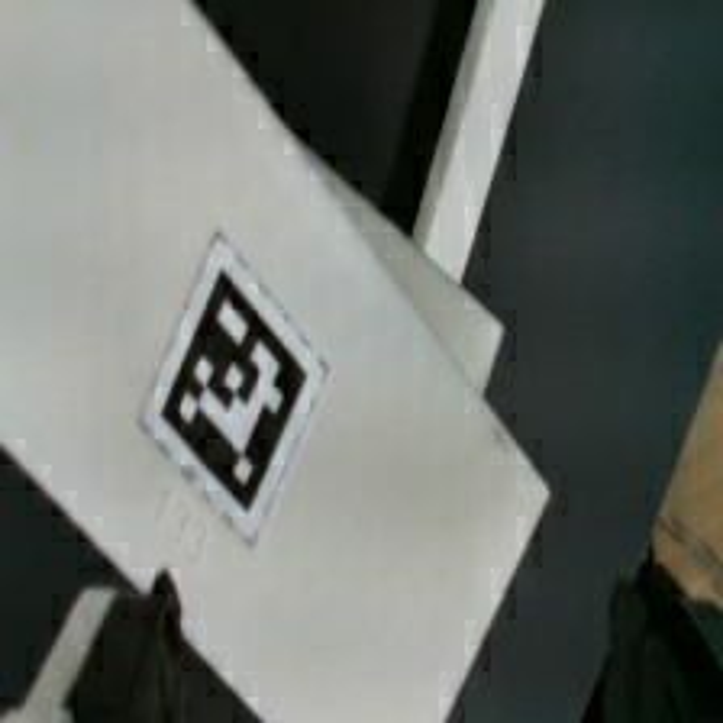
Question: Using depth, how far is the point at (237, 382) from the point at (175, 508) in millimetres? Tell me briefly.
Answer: Close to 18 millimetres.

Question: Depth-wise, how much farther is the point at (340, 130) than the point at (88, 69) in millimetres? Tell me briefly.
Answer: By about 168 millimetres.

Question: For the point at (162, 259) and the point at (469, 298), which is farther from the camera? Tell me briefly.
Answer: That would be the point at (469, 298).

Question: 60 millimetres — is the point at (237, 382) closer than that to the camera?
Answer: Nope

